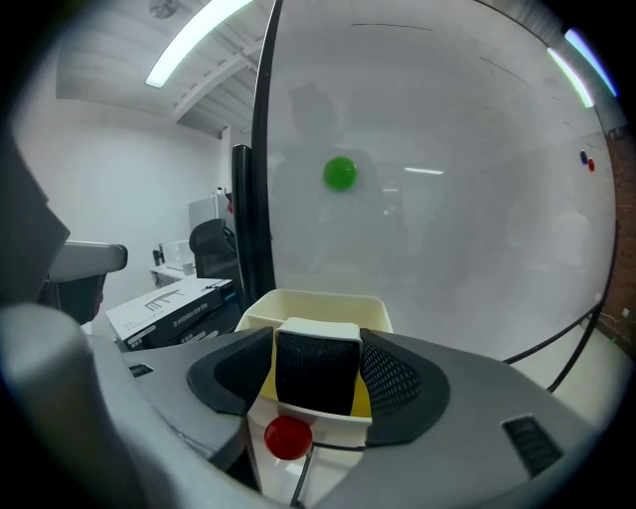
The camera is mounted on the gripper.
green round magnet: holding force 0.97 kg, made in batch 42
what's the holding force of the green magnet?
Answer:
0.97 kg
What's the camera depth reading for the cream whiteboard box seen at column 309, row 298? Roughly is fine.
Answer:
Looks like 16 centimeters.
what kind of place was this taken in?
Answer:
an office with a whiteboard
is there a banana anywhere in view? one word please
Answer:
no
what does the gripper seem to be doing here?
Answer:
it seems to be picking up or putting away a whiteboard eraser at the cream box.
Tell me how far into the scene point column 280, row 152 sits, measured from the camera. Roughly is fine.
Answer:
Point column 280, row 152 sits about 14 centimeters away.
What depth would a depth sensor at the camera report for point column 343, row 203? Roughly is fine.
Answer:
Somewhere near 14 centimeters.
